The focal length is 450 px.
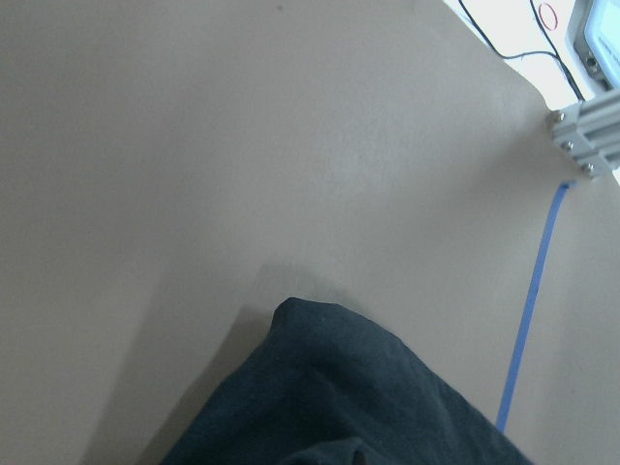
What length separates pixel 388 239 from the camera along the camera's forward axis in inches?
11.76

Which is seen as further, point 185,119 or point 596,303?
point 596,303

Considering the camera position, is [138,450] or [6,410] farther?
[138,450]

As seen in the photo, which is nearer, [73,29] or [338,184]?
[73,29]

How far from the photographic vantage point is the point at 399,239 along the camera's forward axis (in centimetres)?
30.3

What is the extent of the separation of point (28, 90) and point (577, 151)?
41.1 cm

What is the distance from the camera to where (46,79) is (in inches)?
8.46

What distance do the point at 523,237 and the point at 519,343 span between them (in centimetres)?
8.4

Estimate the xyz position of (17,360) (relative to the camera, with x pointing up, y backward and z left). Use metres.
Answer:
(-0.054, -0.193, 0.126)

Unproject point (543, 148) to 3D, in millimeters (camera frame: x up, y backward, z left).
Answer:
(76, -393, -204)

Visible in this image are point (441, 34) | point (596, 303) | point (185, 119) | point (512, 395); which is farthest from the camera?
point (596, 303)

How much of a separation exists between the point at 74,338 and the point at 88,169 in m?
0.080

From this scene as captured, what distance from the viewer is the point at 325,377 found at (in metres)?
0.239

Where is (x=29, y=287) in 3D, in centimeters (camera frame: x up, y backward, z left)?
(-2.3, -19.9, 12.5)

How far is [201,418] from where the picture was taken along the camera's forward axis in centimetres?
21.8

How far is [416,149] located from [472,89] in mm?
86

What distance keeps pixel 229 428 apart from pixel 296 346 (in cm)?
5.2

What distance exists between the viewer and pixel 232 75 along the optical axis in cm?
26.2

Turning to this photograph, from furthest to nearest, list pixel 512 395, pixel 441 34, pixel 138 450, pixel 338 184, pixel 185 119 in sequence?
pixel 441 34 → pixel 512 395 → pixel 338 184 → pixel 185 119 → pixel 138 450

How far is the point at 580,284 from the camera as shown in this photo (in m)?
0.391

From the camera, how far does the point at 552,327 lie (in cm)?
36.4

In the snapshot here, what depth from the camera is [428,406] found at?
0.269m

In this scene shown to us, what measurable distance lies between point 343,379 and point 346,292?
55 mm
